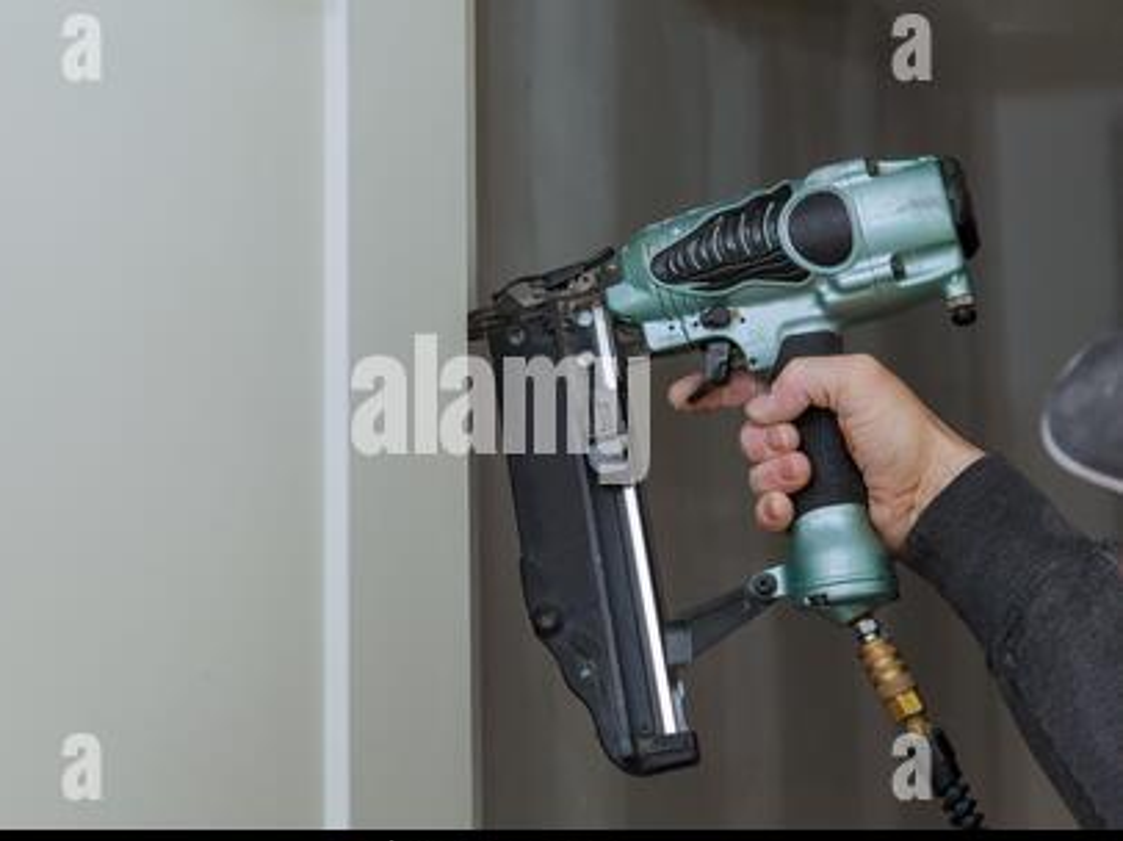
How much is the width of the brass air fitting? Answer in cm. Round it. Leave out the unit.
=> 2
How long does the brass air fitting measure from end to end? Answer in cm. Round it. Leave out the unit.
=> 7
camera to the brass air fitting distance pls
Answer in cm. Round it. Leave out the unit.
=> 115
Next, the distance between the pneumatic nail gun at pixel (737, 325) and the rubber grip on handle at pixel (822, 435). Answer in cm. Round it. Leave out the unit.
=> 8
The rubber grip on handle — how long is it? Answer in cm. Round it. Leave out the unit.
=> 9
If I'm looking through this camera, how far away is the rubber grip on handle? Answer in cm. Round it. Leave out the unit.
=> 118
